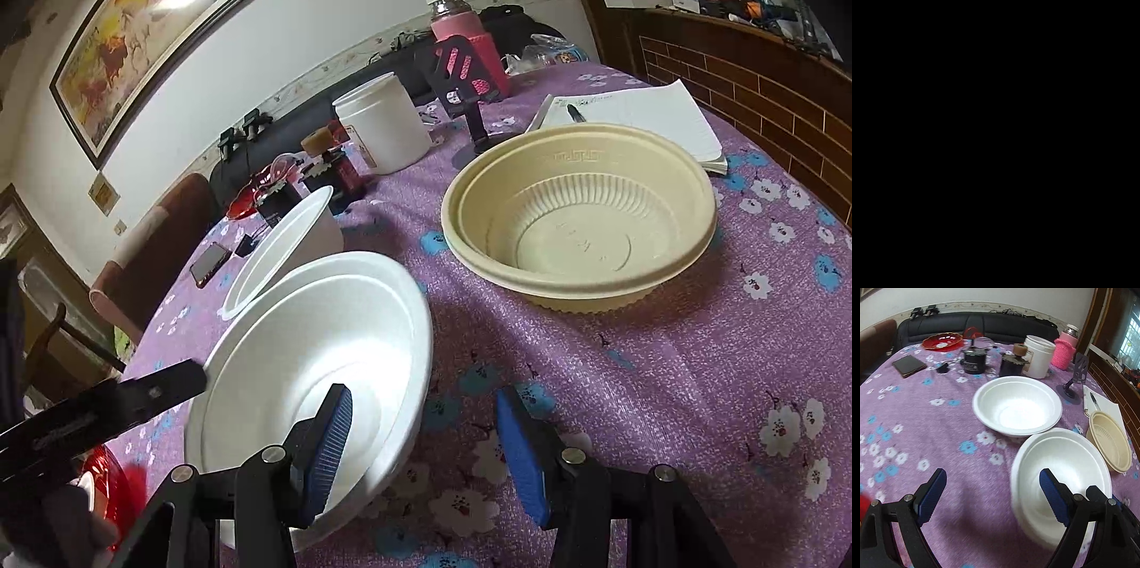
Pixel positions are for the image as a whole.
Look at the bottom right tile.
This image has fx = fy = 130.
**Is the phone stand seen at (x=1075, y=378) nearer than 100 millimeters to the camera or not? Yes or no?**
No.

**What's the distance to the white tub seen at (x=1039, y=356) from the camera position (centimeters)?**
Looks like 28.8 centimeters.

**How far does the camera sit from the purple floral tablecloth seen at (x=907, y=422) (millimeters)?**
I'd estimate 190 millimeters.

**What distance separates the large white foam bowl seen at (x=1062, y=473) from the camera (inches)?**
The depth is 7.1 inches.

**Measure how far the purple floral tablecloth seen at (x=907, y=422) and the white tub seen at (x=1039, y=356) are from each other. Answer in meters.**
Around 0.325 meters, point to point.

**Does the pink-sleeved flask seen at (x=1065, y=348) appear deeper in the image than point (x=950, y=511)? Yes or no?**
Yes.

